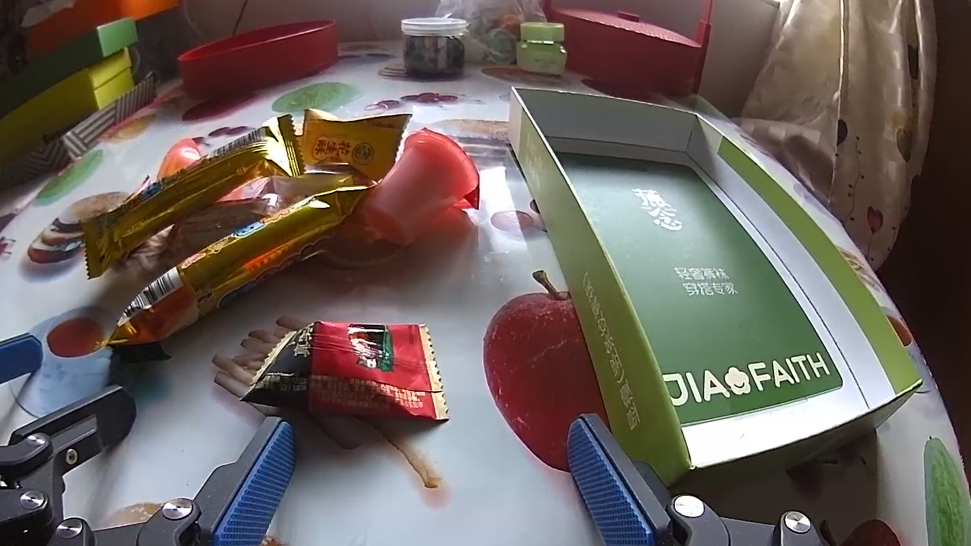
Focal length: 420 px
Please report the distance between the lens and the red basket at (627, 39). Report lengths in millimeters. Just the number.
367
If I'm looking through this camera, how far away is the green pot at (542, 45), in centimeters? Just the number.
36.9
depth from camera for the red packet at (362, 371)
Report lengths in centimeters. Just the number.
12.3
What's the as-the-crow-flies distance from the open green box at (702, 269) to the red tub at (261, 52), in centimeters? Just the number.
45.6
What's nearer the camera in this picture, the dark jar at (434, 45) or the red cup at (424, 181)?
red cup
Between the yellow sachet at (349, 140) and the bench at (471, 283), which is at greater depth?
yellow sachet
